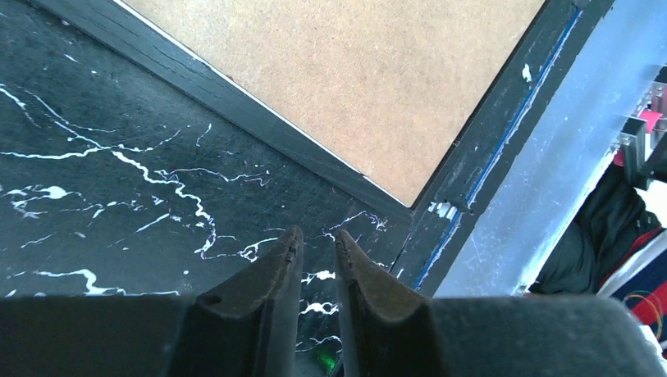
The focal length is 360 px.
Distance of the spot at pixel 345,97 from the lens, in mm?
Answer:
209 millimeters
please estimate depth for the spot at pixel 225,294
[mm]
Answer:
76 millimeters
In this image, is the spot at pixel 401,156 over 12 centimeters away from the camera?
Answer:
yep
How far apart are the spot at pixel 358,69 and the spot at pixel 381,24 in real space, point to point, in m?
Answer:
0.027 meters
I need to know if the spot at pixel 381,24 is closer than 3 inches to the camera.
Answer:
nope
